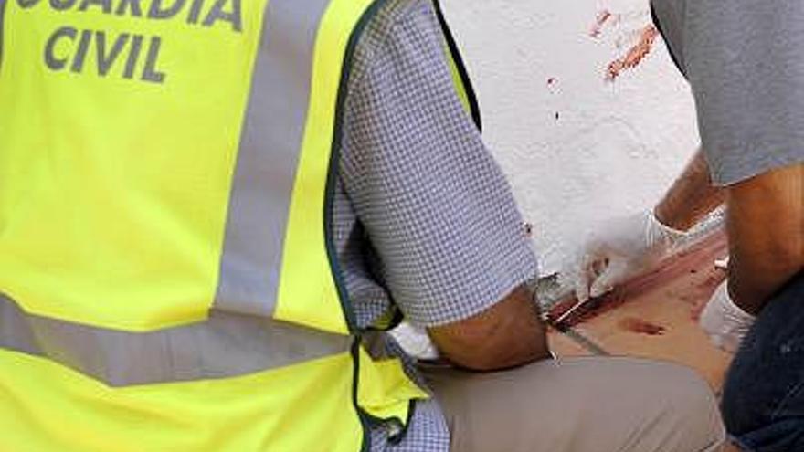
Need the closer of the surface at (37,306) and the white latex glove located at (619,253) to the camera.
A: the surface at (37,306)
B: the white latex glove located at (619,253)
A
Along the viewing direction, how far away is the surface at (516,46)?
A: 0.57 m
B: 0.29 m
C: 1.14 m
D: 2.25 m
D
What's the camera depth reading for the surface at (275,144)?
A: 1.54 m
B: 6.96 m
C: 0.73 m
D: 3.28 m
A
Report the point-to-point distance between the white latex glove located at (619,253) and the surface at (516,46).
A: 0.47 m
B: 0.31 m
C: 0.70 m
B
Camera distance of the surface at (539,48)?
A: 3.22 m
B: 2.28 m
B
